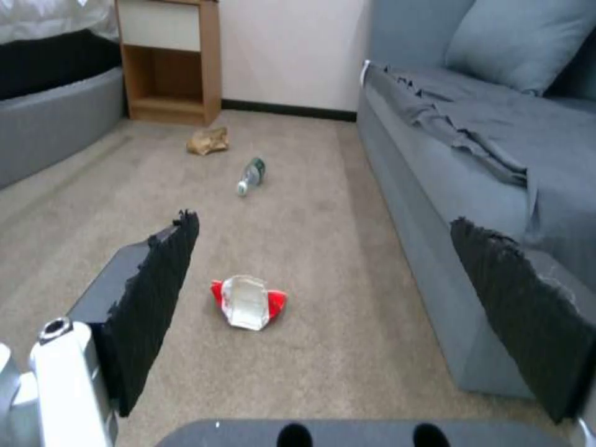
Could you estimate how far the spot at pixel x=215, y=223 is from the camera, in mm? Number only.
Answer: 891
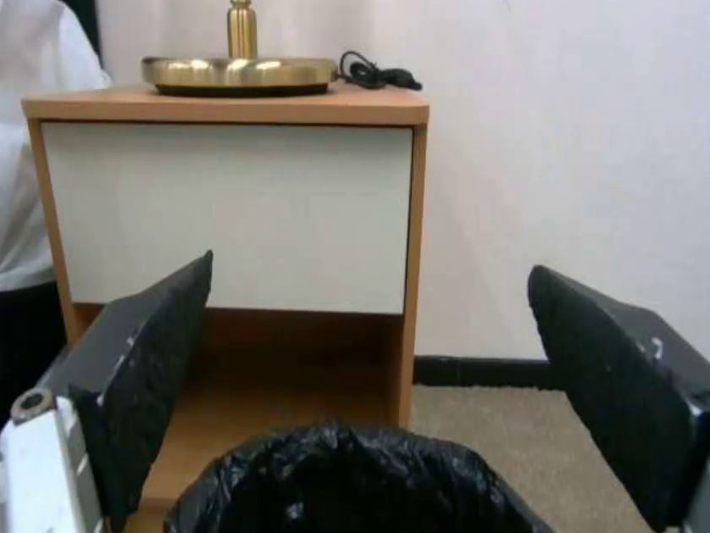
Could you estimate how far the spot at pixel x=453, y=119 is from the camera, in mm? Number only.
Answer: 710
